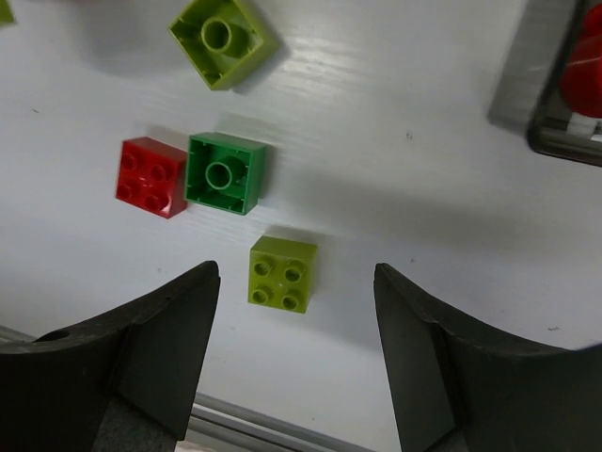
> 6 cm wide hole, the yellow-green brick @ [283, 275] pass or not
Yes or no?
Yes
> Distance from camera: which is greater, the dark grey bin or the green brick @ [226, 173]?
green brick
> Estimate the true distance between the red brick @ [150, 176] and the yellow-green brick @ [283, 275]. (Unit: cm)
8.1
